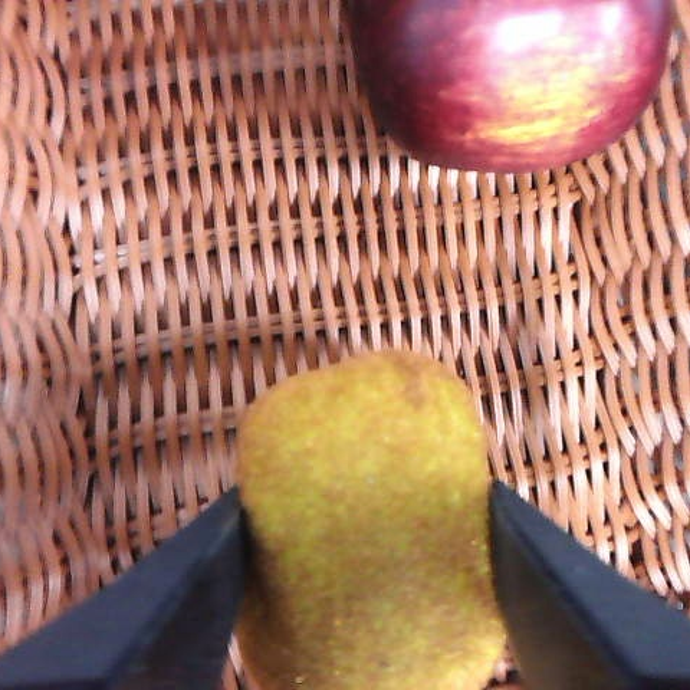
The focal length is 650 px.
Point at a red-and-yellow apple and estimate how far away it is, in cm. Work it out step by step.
Position in the image: (511, 72)
Edge pixels: (362, 86), (657, 86)
Span in pixels = 657 − 362 = 295 px
Real span ≈ 6.1 cm
Depth = focal length × real span ÷ span in pixels = 650 × 6.1 ÷ 295 = 13.4 cm
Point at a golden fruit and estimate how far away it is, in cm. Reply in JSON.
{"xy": [364, 577], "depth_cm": 10.9}
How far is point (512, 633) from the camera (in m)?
0.106
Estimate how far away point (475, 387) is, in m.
0.166
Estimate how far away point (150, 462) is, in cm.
15.3
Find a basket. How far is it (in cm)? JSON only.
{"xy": [114, 289], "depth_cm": 15.7}
